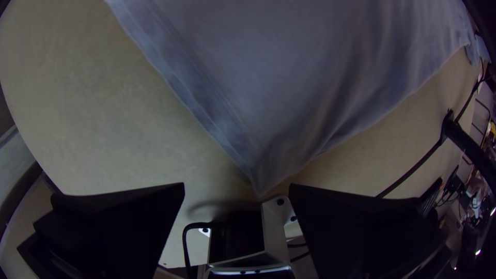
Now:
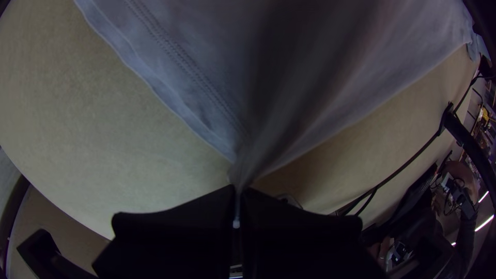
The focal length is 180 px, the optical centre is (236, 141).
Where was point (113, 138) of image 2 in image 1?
[130, 125]
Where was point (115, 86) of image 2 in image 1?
[139, 80]
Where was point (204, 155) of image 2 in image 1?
[207, 147]
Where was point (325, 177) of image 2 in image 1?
[320, 179]
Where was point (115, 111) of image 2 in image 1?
[136, 102]
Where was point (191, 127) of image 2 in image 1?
[198, 119]
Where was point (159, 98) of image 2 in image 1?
[173, 93]
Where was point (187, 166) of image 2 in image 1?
[191, 156]
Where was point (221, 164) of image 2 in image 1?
[222, 156]
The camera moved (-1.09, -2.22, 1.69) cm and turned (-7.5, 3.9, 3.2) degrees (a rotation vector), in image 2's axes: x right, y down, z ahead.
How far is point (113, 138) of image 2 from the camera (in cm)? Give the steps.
Match in image 1: (130, 125)
Lens distortion: too large to triangulate
Depth by eye: about 10.5 cm
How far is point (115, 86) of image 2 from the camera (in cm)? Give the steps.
Match in image 1: (139, 80)
Lens distortion: too large to triangulate
Depth by eye: about 8.3 cm
